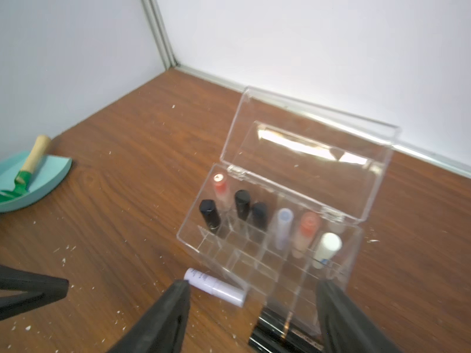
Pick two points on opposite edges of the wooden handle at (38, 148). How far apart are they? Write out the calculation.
Actual span ~ 8.7 cm
Endpoints: (27, 171), (45, 135)
Apparent span = sqrt((45 - 27)**2 + (171 - 135)**2) = 40 px
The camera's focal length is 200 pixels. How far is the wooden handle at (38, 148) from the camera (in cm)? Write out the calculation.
Depth = focal length * actual span / apparent span = 200 * 8.7 / 40 = 43.5 cm
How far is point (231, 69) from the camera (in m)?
0.548
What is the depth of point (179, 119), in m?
0.503
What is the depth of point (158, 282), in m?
0.275
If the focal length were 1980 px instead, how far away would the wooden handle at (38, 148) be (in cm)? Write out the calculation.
Depth = focal length * actual span / apparent span = 1980 * 8.7 / 40 = 430.6 cm
